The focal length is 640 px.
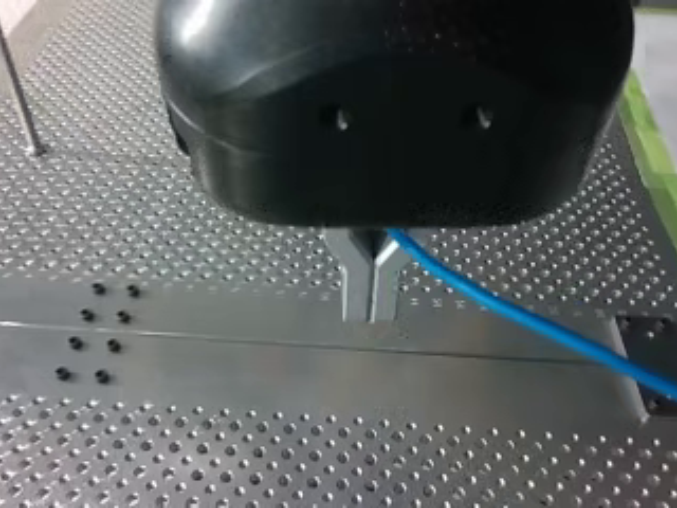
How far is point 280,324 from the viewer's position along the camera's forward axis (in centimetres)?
53.9

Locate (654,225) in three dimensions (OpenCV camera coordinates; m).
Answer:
(0.316, -0.028, 0.654)

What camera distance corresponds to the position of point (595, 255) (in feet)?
2.033

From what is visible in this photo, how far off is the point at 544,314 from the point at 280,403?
24.5 cm

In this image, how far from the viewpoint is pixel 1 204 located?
2.061 feet

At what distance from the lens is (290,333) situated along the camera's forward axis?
1.749 feet

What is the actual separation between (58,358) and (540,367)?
385 mm

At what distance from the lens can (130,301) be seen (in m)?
0.549

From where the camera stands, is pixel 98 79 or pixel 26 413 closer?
pixel 26 413

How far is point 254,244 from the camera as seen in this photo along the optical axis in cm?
60.7

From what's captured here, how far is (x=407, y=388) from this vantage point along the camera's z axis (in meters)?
0.500

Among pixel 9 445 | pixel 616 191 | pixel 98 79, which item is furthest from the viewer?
pixel 98 79

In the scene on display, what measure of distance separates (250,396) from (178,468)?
0.075 meters

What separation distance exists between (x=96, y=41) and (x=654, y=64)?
759 millimetres

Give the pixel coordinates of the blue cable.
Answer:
(542, 331)

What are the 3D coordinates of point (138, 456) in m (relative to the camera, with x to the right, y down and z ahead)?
(-0.141, 0.143, 0.447)

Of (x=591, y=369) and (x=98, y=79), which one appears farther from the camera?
(x=98, y=79)

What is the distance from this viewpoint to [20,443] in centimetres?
44.9
